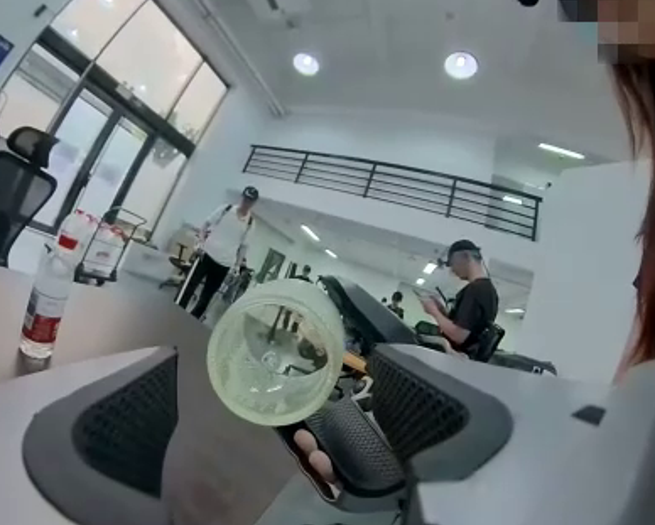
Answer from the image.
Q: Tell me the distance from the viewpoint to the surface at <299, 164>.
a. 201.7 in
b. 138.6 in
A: a
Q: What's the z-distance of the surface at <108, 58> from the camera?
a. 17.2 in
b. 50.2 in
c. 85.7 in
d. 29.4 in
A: c
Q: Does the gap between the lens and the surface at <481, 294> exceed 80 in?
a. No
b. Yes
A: a
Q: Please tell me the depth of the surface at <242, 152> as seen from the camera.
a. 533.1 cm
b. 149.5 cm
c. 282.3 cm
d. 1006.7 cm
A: a
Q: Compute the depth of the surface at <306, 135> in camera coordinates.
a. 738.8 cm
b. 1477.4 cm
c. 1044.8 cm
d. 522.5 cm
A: d
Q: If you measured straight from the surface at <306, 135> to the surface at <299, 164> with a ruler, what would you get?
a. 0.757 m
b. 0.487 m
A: a
